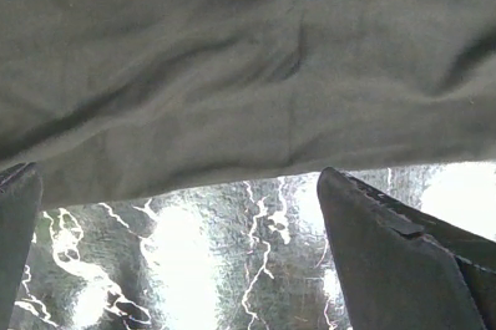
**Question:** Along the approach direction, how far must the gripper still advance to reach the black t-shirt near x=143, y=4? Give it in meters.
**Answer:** approx. 0.09 m

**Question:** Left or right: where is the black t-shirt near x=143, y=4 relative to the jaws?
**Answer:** left

